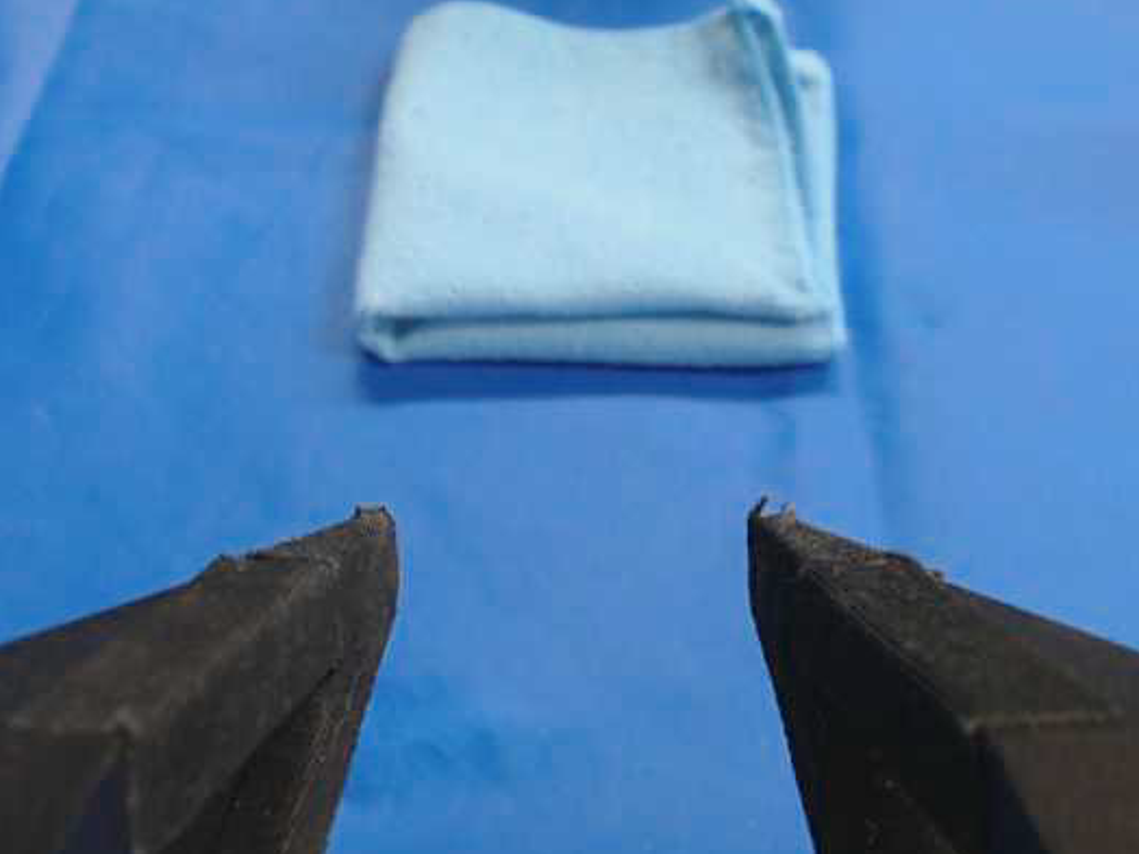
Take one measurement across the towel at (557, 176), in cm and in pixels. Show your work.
True size ≈ 14.9 cm
Edges: (372, 176), (833, 176)
Size in the image = 833 − 372 = 461 px
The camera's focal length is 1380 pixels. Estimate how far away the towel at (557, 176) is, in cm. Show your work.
Distance from the camera = focal length × true size / size in the image = 1380 × 14.9 / 461 = 44.6 cm
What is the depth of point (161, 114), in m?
0.48
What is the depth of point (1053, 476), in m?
0.38
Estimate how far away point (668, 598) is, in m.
0.35
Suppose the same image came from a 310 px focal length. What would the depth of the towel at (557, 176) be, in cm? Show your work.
Distance from the camera = focal length × true size / size in the image = 310 × 14.9 / 461 = 10.0 cm
